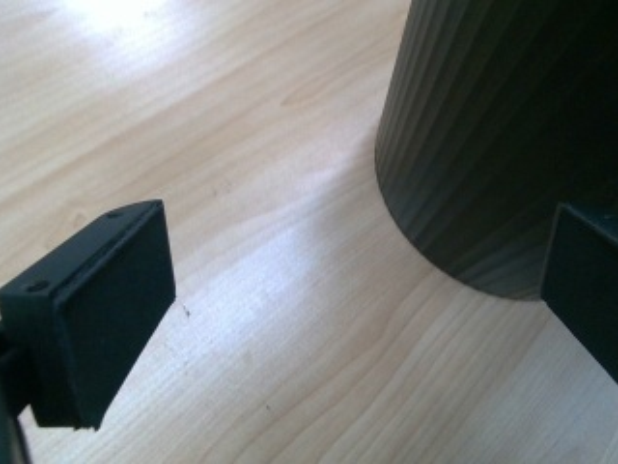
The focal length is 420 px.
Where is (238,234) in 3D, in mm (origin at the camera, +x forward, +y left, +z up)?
(269, 44, -2)

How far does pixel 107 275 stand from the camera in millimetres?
74

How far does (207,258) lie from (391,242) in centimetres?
11.7

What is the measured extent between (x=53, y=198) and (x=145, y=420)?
0.488ft

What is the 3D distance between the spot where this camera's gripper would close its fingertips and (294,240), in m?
0.164

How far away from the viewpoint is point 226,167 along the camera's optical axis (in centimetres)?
28.7

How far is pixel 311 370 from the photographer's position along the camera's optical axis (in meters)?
0.240

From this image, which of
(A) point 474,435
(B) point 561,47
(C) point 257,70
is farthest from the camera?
(C) point 257,70

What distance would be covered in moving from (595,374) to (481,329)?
2.97 inches

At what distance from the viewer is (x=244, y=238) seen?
268mm

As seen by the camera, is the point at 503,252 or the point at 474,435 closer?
the point at 503,252

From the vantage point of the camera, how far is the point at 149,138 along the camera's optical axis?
29.2 centimetres

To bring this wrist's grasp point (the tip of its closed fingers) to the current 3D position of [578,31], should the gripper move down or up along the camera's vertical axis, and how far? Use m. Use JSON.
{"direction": "up", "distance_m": 0.053}

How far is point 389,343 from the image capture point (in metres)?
0.248

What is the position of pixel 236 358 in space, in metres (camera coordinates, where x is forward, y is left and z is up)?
(0.240, 0.041, -0.072)

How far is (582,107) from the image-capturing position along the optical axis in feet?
0.416

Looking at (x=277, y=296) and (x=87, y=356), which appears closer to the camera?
(x=87, y=356)

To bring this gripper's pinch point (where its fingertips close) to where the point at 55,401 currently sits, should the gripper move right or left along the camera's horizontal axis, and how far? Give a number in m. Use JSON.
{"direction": "left", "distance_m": 0.051}

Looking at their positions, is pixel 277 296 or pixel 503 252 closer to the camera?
pixel 503 252

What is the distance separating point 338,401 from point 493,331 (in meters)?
0.106

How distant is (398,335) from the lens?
25.0 centimetres

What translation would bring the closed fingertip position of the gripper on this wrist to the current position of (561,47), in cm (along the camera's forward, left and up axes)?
(1.4, -6.5, 5.1)

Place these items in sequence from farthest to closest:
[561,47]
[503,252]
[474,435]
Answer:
[474,435]
[503,252]
[561,47]

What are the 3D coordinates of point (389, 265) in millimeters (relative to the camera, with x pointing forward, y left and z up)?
(267, -52, -22)

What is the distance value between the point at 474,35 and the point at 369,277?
0.154 metres

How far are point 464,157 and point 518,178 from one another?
27 mm

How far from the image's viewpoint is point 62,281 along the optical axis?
6.6cm
